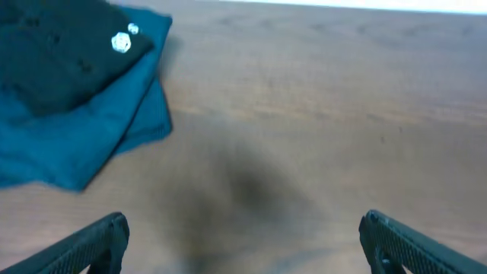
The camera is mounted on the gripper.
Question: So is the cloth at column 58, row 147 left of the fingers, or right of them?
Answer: left

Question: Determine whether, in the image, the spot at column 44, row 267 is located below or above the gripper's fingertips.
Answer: below

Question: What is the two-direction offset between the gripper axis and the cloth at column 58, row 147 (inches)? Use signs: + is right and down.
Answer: (-7.9, 2.1)

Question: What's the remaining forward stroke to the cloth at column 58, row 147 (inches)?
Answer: 6.3

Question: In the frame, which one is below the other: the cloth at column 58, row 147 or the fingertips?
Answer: the fingertips

